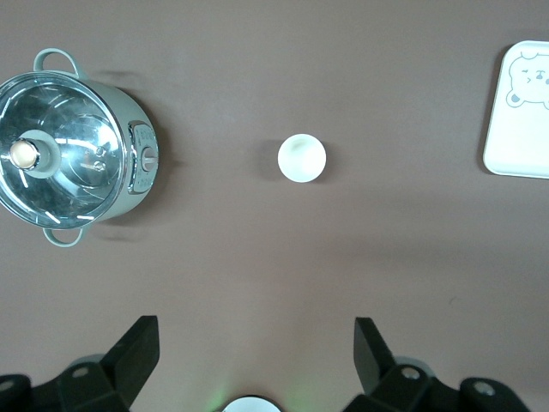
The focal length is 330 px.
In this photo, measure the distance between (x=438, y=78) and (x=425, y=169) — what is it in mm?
158

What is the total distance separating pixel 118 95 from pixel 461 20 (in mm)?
589

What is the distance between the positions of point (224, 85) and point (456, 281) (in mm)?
575

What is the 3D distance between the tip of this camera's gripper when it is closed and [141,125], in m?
0.481

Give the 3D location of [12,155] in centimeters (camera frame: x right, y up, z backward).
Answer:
(-36.7, 7.5, -45.6)

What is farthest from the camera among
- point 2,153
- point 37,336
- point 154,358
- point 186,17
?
point 37,336

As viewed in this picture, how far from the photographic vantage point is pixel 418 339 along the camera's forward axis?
0.665 metres

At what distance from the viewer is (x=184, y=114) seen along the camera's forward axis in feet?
2.025

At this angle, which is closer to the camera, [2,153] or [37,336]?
[2,153]

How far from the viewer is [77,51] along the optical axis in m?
0.610

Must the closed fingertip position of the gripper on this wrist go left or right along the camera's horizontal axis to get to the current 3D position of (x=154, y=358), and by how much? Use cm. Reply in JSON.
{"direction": "left", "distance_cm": 4.4}

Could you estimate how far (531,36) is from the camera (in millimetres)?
551

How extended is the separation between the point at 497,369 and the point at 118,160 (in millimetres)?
822

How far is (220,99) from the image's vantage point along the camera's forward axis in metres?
0.608

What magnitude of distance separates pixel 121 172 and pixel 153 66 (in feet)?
0.747

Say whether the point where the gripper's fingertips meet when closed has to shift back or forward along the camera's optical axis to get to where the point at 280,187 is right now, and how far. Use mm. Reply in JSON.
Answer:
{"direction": "forward", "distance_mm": 465}

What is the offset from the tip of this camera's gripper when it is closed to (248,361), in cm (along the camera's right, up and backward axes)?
(-5.1, -26.1, -53.9)

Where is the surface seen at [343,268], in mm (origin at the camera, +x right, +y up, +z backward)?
(129, -114, -649)

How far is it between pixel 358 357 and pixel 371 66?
55.4cm

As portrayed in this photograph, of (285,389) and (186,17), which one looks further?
(285,389)

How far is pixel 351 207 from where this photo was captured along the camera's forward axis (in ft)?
2.055

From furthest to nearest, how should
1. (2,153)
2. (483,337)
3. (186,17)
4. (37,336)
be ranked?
(37,336) > (483,337) > (186,17) > (2,153)

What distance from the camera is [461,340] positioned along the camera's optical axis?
0.659 m

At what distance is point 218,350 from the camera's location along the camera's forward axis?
0.704 m

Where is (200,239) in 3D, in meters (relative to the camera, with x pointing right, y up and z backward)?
(-0.153, -0.060, -0.661)

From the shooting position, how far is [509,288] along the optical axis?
24.93 inches
